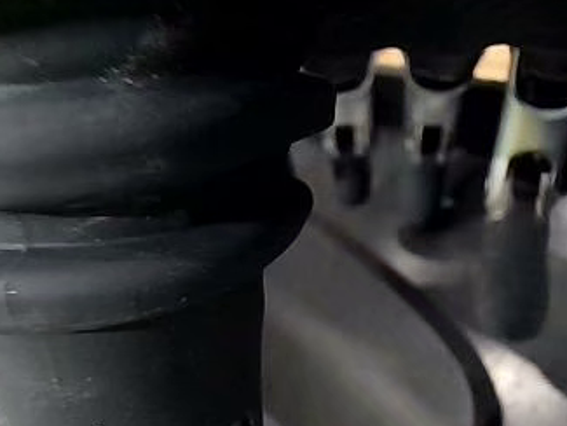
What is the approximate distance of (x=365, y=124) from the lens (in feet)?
0.503

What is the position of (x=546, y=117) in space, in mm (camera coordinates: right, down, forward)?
(60, -22, 116)

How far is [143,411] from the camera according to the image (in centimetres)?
7.4

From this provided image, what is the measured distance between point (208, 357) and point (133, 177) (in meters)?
0.030

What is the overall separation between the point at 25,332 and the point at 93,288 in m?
0.012

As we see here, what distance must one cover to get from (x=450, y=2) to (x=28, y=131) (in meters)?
0.054

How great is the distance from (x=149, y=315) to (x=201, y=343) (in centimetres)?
1.2

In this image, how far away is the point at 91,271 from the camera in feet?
0.208

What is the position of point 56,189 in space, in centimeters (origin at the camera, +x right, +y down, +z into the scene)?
(-2.3, -0.2, 5.8)

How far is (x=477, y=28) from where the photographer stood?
0.081 m

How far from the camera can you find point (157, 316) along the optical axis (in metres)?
0.068

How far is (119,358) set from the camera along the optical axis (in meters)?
0.070

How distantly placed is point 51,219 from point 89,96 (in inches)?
0.62

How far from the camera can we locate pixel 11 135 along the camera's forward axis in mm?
56

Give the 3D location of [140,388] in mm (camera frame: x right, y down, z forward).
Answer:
(-19, 24, 73)

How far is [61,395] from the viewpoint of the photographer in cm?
7.3

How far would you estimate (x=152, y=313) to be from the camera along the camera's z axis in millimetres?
66
